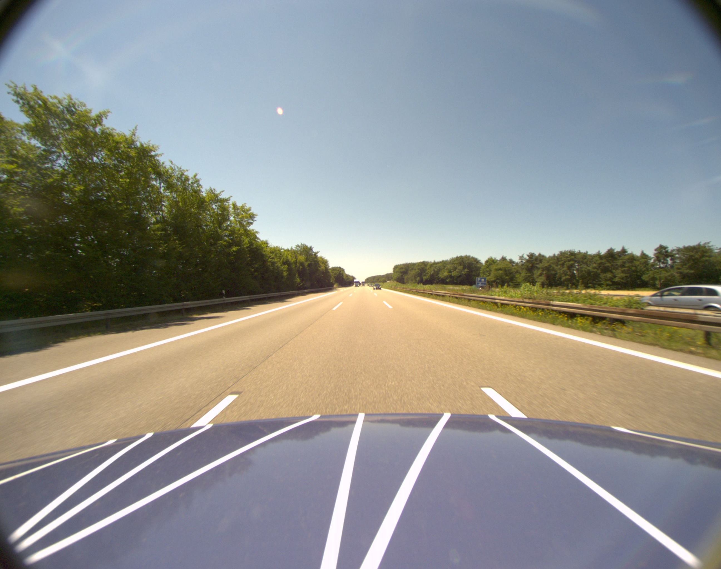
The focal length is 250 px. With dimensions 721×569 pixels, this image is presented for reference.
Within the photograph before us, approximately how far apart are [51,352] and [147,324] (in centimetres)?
524

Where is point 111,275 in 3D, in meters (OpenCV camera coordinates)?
(-10.91, -0.51, 11.04)

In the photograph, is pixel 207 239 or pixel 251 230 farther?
pixel 251 230

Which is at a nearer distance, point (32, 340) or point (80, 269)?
point (32, 340)

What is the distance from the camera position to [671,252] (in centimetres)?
7941

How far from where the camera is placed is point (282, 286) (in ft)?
108

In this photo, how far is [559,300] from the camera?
30.8ft

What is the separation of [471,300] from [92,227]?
64.5 ft

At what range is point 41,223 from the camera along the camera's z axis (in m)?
9.65

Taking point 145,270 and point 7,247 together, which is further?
point 145,270

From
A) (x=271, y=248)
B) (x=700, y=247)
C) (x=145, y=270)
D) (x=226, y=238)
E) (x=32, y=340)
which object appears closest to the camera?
(x=32, y=340)

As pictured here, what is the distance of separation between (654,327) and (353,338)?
24.0 feet

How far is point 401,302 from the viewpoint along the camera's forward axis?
20146mm

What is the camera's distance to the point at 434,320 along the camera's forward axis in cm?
1069

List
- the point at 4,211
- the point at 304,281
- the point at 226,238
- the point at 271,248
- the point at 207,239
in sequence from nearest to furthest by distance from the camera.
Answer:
the point at 4,211 → the point at 207,239 → the point at 226,238 → the point at 271,248 → the point at 304,281

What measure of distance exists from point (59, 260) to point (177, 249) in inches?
230

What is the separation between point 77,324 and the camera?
8.48 meters

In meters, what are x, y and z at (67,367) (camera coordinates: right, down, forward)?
(-6.41, 1.74, 5.52)

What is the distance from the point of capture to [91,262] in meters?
11.4

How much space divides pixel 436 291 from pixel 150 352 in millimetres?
21336

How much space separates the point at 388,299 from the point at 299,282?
2362 centimetres

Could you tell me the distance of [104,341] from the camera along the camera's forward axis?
8.14m

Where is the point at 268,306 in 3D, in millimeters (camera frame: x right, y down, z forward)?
(-7411, 1522, 20051)
